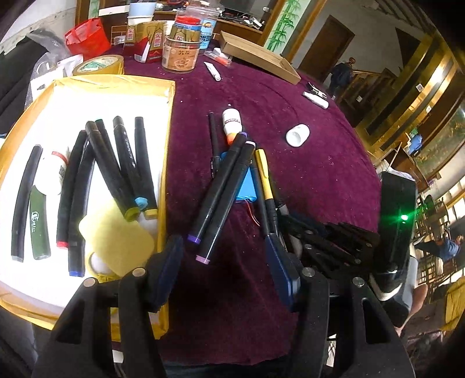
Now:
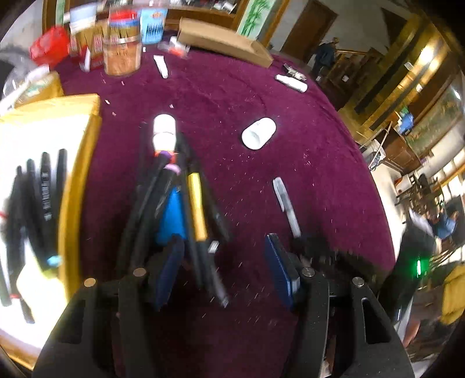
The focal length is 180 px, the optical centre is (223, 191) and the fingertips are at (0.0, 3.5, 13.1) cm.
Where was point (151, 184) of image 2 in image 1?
[235, 154]
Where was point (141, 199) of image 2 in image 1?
[226, 165]
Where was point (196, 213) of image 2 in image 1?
[265, 181]
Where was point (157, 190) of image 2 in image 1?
[241, 159]
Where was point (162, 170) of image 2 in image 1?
[243, 144]
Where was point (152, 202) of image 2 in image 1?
[237, 167]
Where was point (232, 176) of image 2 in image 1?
[280, 164]
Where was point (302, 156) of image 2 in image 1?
[327, 158]
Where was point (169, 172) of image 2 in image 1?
[250, 146]
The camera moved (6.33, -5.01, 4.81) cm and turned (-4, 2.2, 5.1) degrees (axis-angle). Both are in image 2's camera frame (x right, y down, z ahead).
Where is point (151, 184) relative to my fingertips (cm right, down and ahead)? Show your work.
In image 1: (235, 154)
Lens distortion: small
With the camera's turn undone = (235, 154) rotated by (4, -2.2, -5.1) degrees = (224, 140)
Parallax in x = 224 − 151 = 73 px
Pixels from centre = 224 − 223 = 1 px
Depth = (focal length × move right − pixels from centre × move ahead) ÷ parallax = (180 × 6.33 − 1 × 4.81) ÷ 73 = (1139.4 − 4.81) ÷ 73 = 1134.59 ÷ 73 = 15.5 cm
Right of the camera ≈ -6.7 cm
Down from the camera ≈ -0.6 cm
From the fingertips = (right, down, depth) − fingertips = (-6.7, -0.6, 15.5) − (0.0, 3.5, 13.1) = (-6.7, -4.1, 2.4) cm
Between the fingers? no
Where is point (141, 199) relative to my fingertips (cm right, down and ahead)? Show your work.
In image 1: (226, 165)
Lens distortion: too large to triangulate
Depth by eye ≈ 14.4 cm
Right of the camera ≈ -7.1 cm
Down from the camera ≈ 0.8 cm
From the fingertips = (right, down, depth) − fingertips = (-7.1, 0.8, 14.4) − (0.0, 3.5, 13.1) = (-7.1, -2.7, 1.3) cm
Between the fingers? no
